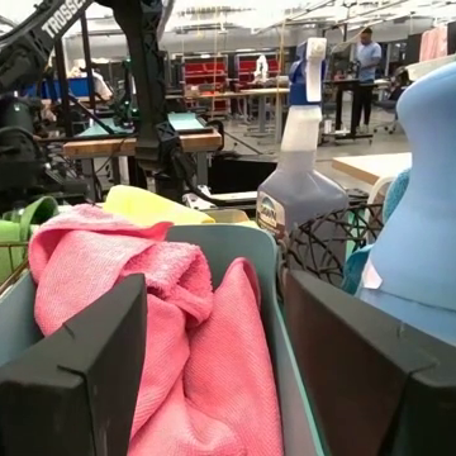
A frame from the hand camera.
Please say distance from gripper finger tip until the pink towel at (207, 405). 20.0 cm
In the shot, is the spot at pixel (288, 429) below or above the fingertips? Below
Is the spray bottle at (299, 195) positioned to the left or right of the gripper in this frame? Right
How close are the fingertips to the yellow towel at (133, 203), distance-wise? 42.2 cm
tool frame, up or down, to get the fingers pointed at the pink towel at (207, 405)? Down
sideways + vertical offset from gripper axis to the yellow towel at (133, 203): Left: 6.1 cm, then down: 9.6 cm
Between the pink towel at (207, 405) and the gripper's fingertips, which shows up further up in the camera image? The gripper's fingertips
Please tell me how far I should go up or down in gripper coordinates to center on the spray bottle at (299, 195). Down: 6.4 cm
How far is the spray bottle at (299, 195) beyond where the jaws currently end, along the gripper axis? 32.7 cm
